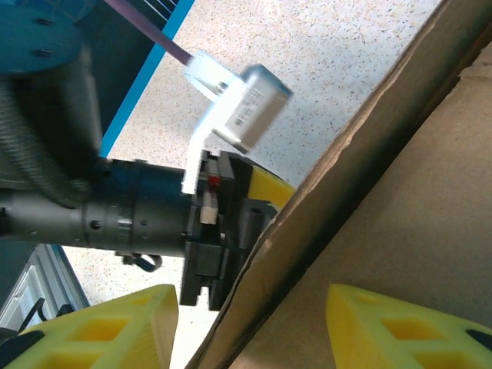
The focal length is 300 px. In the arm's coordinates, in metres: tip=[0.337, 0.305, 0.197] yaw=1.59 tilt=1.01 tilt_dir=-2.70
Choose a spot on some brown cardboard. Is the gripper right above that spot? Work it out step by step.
Brown cardboard: pixel (392, 230)
Going straight down, the gripper lands at: (382, 312)
Error right in the picture ≈ 0.041 m
Error up in the picture ≈ 0.020 m
Picture right, in the arm's axes = (cos(yaw), sin(yaw)) = (cos(1.59), sin(1.59)) = (-0.019, 1.000)
Picture up, in the arm's axes = (-sin(yaw), cos(yaw)) = (-1.000, -0.019)
Move = error right × picture right + error up × picture up = 0.041 × (-0.019, 1.000) + 0.020 × (-1.000, -0.019) = (-0.021, 0.041) m
New position = tip + move = (0.337, 0.305) + (-0.021, 0.041) = (0.316, 0.346) m
Length of the move = √((-0.021)² + 0.041²) = 0.046 m
Lined up (within 0.02 m)? 0.046 ≥ 0.02, so no
